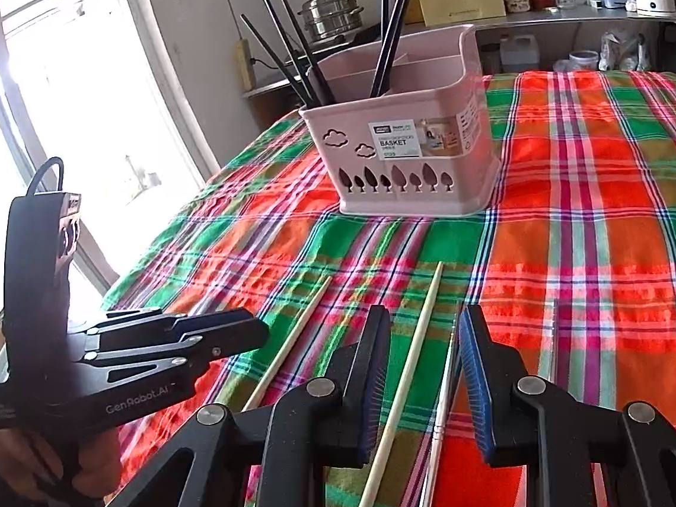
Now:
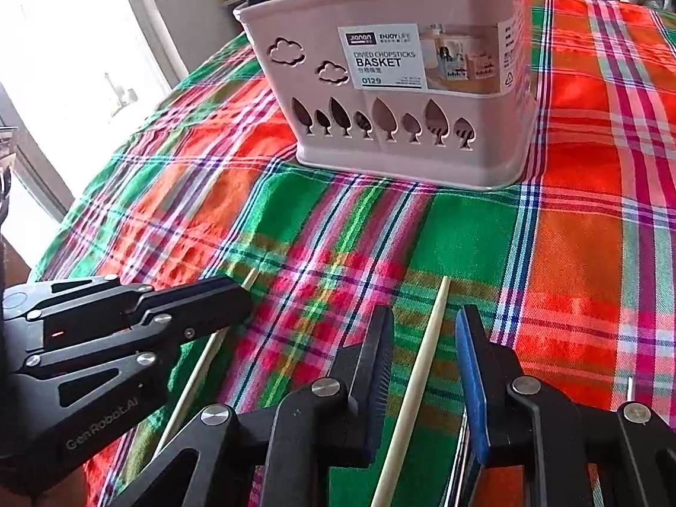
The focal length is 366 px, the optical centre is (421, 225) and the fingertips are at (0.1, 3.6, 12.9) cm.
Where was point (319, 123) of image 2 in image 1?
[357, 184]
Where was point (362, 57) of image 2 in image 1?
[383, 140]
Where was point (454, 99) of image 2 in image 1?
[438, 161]
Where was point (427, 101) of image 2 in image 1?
[423, 164]
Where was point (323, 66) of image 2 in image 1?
[359, 147]
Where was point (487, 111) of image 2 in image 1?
[458, 166]
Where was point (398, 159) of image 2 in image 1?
[408, 204]
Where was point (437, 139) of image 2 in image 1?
[431, 187]
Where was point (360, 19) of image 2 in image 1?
[381, 118]
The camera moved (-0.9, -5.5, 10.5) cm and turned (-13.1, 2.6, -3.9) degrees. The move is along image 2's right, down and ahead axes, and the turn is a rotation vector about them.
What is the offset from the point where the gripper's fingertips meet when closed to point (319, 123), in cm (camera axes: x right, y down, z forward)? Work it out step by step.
Match in image 1: (357, 184)
Lens distortion: too large to triangulate
Depth: about 20.2 cm
Right of the camera: about -5.9 cm
Down from the camera: about -6.0 cm
From the fingertips = (right, down, depth) - fingertips = (-5.9, -6.0, 20.2) - (0.1, 3.6, 12.9) = (-6.0, -9.6, 7.3) cm
Between the fingers? no
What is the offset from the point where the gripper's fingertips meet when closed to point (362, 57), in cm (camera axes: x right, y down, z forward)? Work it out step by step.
Match in image 1: (383, 140)
Lens distortion: too large to triangulate
Depth: about 15.2 cm
Right of the camera: about -2.7 cm
Down from the camera: about -7.6 cm
From the fingertips = (right, down, depth) - fingertips = (-2.7, -7.6, 15.2) - (0.1, 3.6, 12.9) = (-2.8, -11.2, 2.3) cm
Between the fingers? no
